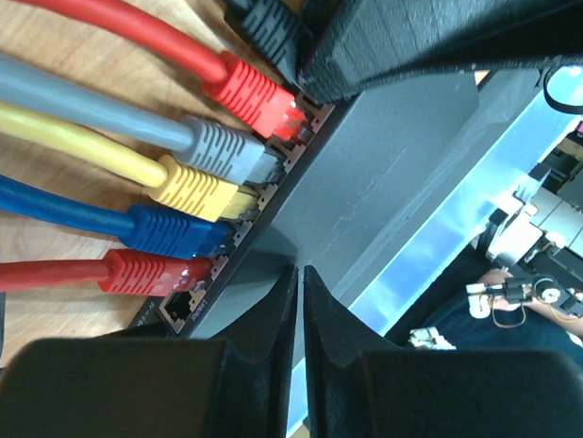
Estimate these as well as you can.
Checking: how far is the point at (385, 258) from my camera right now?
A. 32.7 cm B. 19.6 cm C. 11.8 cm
A
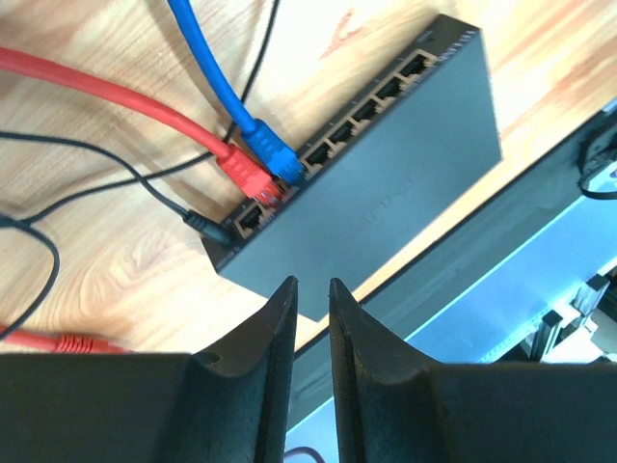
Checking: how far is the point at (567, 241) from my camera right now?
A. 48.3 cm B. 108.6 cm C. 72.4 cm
A
